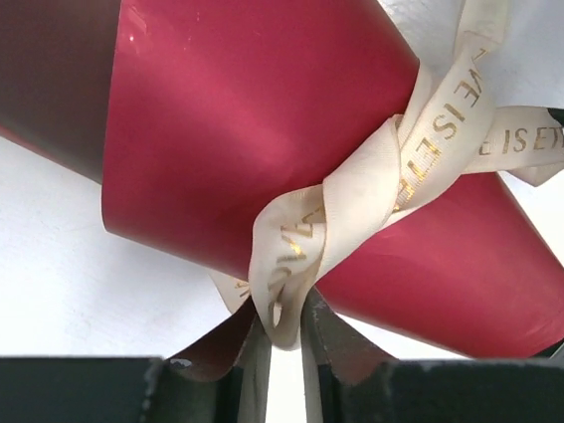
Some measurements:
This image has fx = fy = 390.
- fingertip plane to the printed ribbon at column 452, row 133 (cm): 3.4
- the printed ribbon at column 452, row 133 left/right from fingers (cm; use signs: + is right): 5.8
